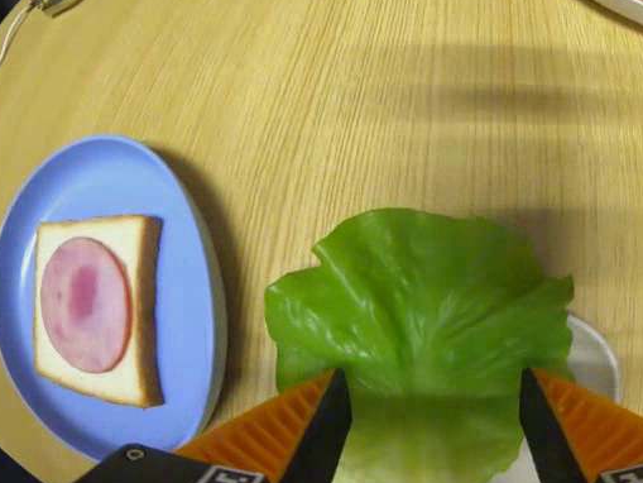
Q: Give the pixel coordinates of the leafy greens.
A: (x=420, y=311)
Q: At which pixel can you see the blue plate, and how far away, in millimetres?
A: (x=105, y=182), 226 millimeters
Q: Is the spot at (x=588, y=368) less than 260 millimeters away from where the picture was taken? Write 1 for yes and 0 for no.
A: 1
